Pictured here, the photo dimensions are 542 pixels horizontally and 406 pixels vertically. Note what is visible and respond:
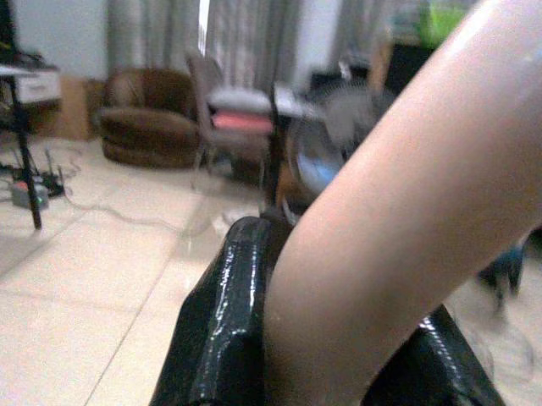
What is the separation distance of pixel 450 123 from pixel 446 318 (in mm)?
37

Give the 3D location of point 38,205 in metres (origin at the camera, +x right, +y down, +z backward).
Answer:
(-0.881, 0.021, -1.286)

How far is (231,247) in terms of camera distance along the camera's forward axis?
7.2 cm

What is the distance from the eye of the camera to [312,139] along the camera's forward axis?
1.054 m

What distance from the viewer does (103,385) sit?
842mm

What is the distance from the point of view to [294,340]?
5.7 cm

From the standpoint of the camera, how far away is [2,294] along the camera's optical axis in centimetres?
101.7

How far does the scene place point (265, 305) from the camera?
61 mm

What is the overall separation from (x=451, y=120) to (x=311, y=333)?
41mm

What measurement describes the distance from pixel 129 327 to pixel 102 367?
12.5 centimetres

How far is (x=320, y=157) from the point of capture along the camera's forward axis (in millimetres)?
1060

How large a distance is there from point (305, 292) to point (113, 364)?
101.9 cm

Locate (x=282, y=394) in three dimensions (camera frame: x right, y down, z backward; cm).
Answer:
(0.2, 3.6, -6.2)

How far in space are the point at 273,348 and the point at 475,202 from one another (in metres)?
0.041

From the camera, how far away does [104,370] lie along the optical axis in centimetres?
87.1

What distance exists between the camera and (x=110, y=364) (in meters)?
0.888

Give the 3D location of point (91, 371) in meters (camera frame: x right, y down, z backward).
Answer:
(-0.459, 0.437, -0.865)

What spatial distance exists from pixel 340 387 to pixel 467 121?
0.162 ft
